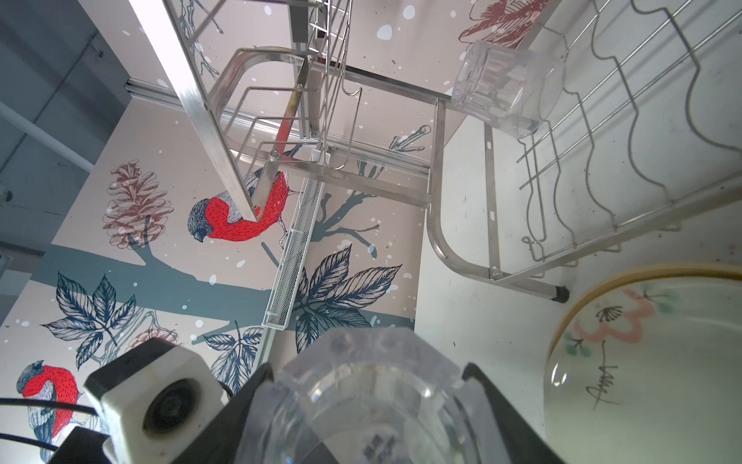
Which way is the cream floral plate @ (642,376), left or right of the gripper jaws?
right
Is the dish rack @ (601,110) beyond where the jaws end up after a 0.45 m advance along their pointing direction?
no
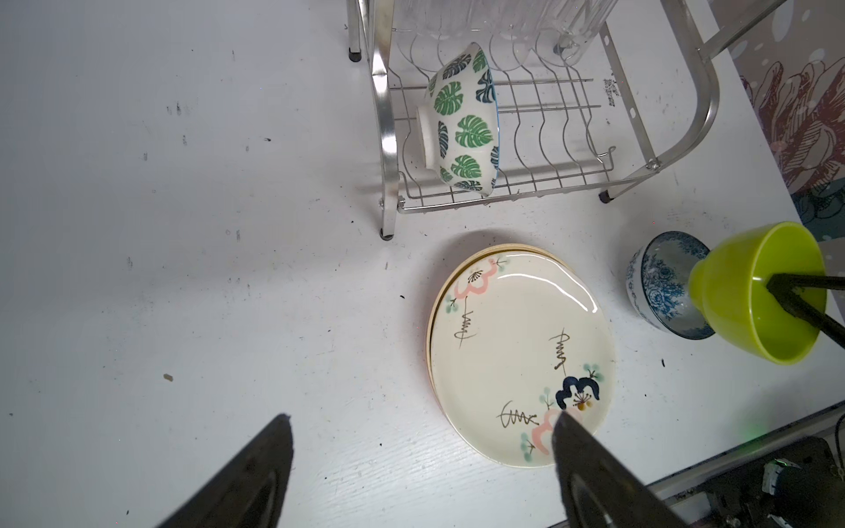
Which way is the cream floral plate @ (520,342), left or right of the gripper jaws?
right
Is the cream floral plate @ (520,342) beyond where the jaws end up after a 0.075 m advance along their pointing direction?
yes
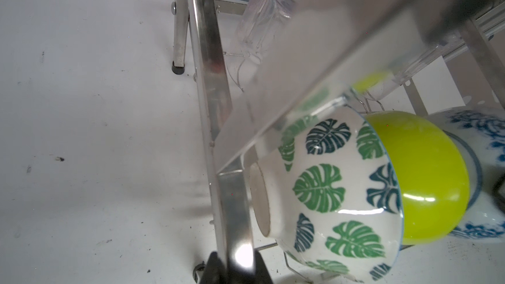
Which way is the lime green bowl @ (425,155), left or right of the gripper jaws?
right
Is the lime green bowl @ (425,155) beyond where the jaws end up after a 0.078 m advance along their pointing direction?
no
